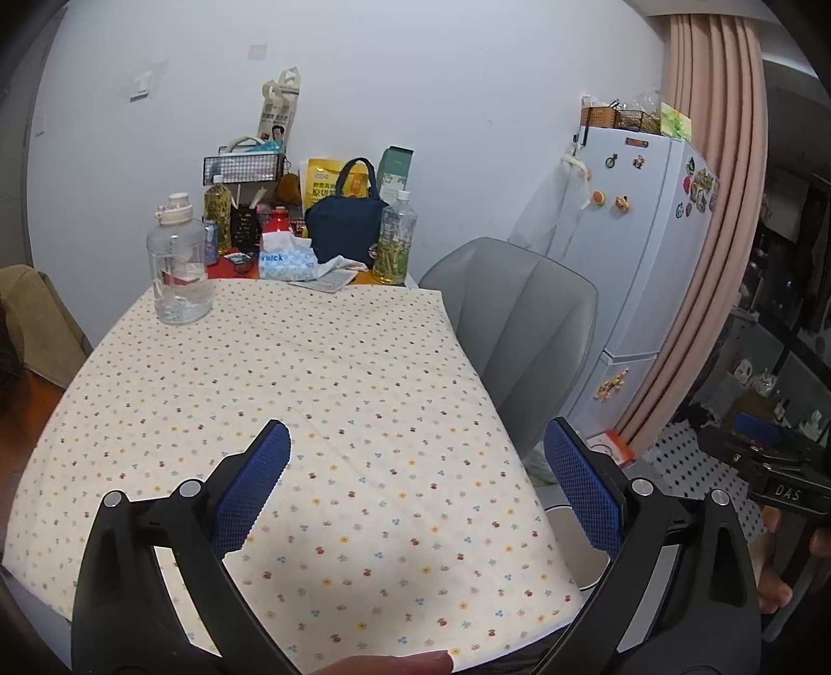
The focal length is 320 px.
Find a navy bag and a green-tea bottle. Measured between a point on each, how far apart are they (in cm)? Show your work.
Navy bag: pixel (345, 224), depth: about 76.5 cm
Green-tea bottle: pixel (396, 237), depth: about 73.6 cm
Offset in the image plane: about 14.0 cm
Depth offset = 76.5 - 73.6 = 2.9 cm
Total distance = sqrt(offset in the image plane^2 + depth offset^2) = sqrt(14.0^2 + 2.9^2) = 14.3 cm
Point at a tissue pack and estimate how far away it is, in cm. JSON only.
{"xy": [286, 260], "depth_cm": 66.8}
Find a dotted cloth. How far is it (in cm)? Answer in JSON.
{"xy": [290, 395], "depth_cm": 39.4}
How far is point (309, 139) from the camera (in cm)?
89.9
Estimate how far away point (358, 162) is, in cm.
82.1
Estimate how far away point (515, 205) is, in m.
1.21
